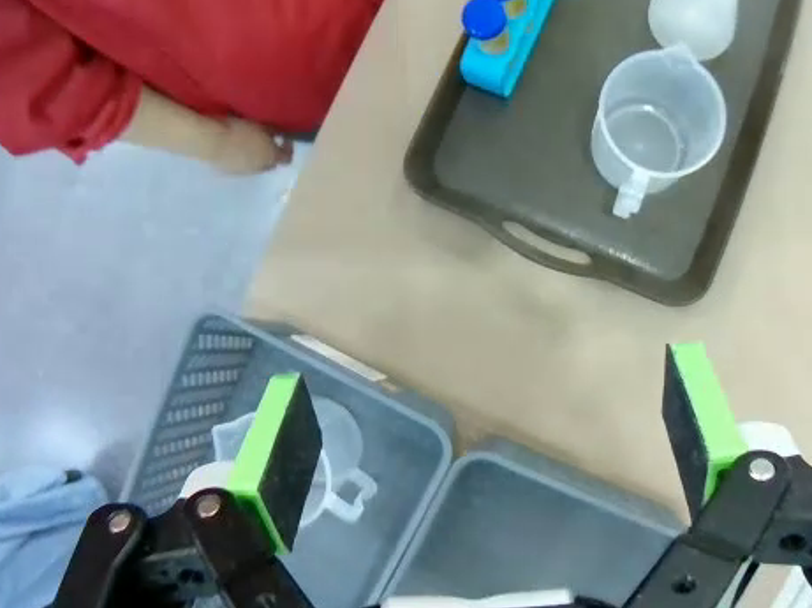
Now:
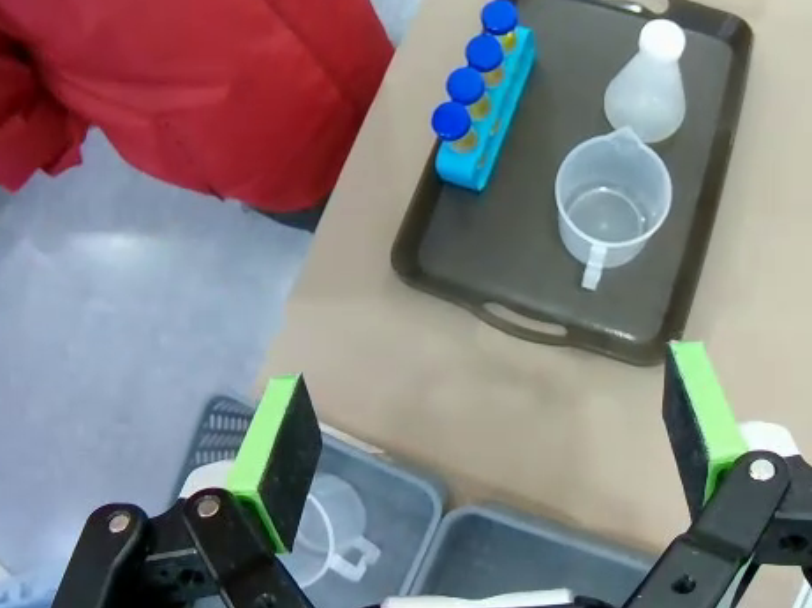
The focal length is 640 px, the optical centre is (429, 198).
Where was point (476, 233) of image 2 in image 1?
[499, 143]
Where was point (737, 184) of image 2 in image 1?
[781, 117]
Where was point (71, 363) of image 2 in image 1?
[54, 252]
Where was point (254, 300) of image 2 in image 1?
[244, 189]
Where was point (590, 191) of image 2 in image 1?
[629, 108]
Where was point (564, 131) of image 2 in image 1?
[600, 38]
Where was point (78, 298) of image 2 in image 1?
[63, 185]
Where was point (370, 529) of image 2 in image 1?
[367, 460]
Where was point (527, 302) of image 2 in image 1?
[550, 223]
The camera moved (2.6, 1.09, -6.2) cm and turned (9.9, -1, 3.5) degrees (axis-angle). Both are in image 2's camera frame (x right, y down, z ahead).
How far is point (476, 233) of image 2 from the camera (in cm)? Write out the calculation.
Match in image 1: (499, 143)
Lens distortion: small
Corrected for the turn = (499, 143) rotated by (-9.9, 1, -3.5) degrees = (510, 249)
Shift in x = 510 - 476 = 34 px
Pixels from centre = 510 - 429 = 81 px
Depth = (focal length × move right - pixels from centre × move ahead) / shift = (640 × 2.6 - 81 × (-6.2)) / 34 = (1664 - (-502.2)) / 34 = 2166.2 / 34 = 63.7 cm
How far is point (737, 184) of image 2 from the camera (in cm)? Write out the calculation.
Match in image 1: (781, 117)
Lens distortion: too large to triangulate
Depth ≈ 60.3 cm
